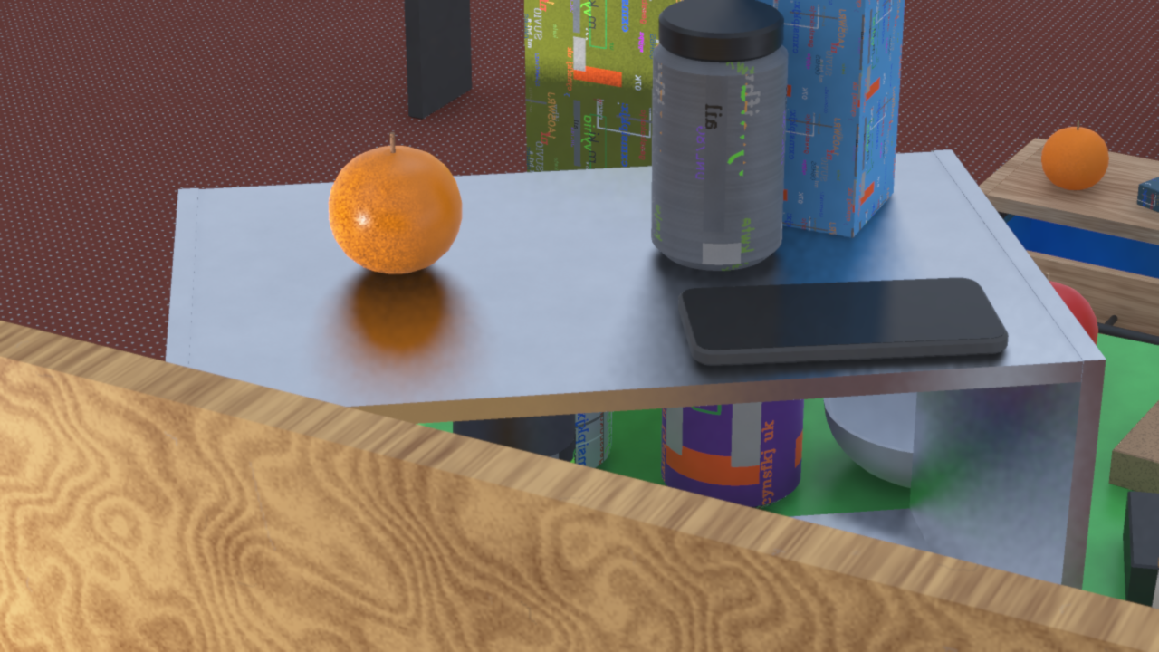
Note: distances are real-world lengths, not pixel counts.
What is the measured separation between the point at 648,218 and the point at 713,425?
215mm

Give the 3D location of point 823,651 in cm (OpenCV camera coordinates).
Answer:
(6.4, 8.5, 61.1)

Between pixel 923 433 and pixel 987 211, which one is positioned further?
pixel 923 433

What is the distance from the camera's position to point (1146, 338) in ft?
7.901

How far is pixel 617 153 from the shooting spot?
1.528 m

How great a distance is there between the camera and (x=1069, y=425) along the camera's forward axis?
3.635 feet

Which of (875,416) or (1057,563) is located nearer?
(1057,563)

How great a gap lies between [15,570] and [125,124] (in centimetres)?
389.8

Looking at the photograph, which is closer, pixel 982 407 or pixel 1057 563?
pixel 1057 563

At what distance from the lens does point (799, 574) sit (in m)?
0.605

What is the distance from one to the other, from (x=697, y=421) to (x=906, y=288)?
302mm

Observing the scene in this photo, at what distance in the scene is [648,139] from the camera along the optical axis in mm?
1513

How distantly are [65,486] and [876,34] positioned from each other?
59.0 centimetres

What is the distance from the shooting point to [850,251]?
1198 millimetres

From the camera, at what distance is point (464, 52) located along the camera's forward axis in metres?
4.660

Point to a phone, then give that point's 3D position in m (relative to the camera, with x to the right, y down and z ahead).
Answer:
(839,321), at (0.123, -0.002, 1.103)

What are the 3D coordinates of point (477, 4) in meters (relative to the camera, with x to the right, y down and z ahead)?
(-0.228, -0.718, 5.222)

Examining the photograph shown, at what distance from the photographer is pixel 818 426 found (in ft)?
5.061
